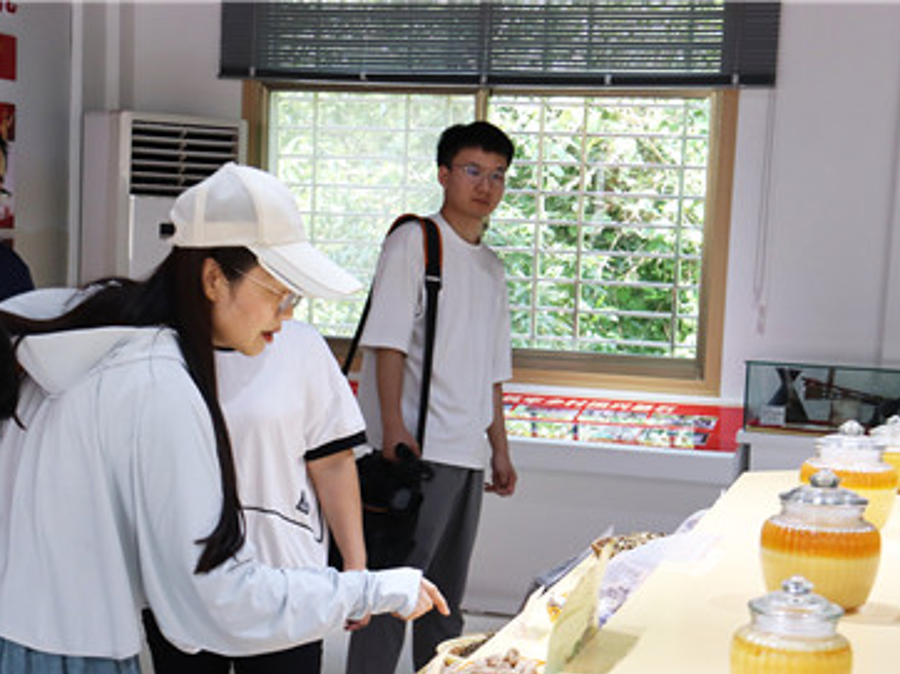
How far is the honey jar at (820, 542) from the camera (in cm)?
171.0
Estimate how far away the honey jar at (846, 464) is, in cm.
220.7
